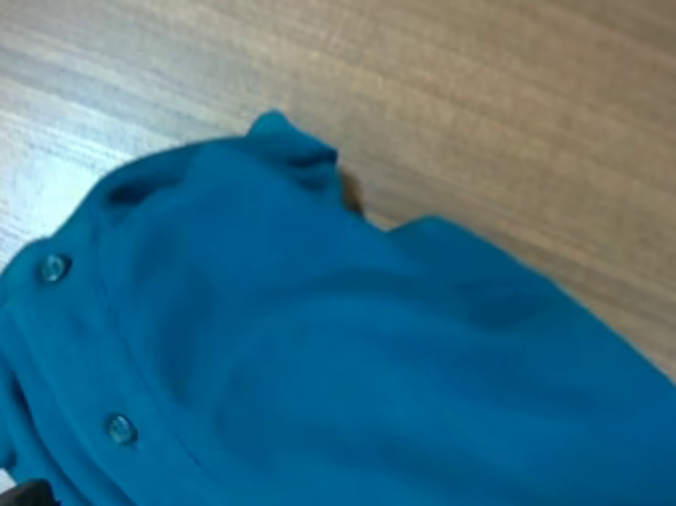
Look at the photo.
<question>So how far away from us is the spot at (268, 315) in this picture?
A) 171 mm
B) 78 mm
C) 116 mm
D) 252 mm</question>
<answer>D</answer>
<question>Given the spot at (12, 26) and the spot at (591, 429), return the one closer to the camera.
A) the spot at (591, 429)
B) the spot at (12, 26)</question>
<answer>A</answer>
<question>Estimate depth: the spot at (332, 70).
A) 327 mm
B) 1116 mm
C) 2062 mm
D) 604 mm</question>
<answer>A</answer>
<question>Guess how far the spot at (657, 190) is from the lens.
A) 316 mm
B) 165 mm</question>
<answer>A</answer>
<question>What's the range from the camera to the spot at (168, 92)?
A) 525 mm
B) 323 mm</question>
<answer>B</answer>
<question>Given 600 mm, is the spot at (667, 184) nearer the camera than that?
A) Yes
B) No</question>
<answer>A</answer>
